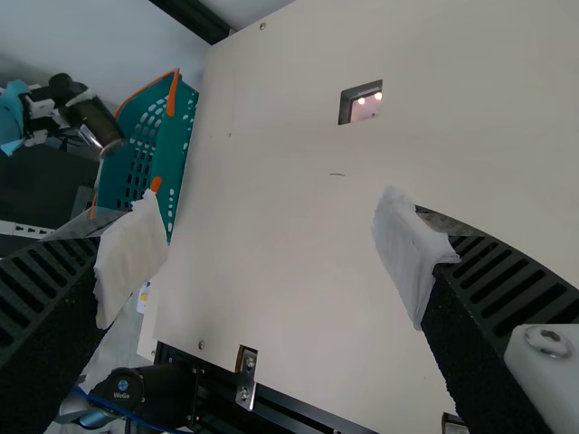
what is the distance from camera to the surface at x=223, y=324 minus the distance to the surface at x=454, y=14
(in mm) approximately 147 mm
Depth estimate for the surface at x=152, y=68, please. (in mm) approximately 968 mm
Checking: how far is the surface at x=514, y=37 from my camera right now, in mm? approximately 354 mm
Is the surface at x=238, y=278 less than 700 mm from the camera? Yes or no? yes
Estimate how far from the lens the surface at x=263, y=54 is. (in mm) approximately 622 mm
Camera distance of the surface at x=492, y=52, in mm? approximately 365 mm
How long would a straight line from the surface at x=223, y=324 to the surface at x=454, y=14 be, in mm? approximately 513 mm
